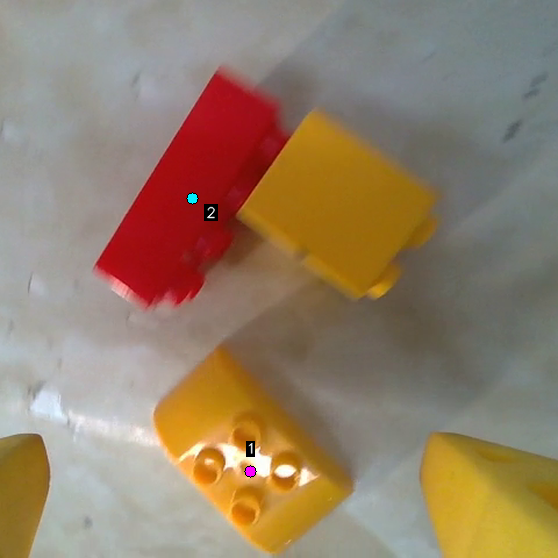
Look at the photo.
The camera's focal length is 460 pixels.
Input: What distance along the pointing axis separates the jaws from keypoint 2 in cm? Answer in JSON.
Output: {"estimate_cm": 5.0}
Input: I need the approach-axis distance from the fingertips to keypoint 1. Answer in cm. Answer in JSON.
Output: {"estimate_cm": 2.7}
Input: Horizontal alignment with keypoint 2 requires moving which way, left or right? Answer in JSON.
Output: {"estimate": "left"}
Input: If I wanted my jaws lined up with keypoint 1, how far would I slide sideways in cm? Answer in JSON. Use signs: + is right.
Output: {"right_cm": 0.5}
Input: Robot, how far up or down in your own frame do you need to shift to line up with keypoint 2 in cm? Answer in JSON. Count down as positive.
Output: {"down_cm": -4.0}
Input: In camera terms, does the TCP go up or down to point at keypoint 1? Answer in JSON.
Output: {"estimate": "down"}
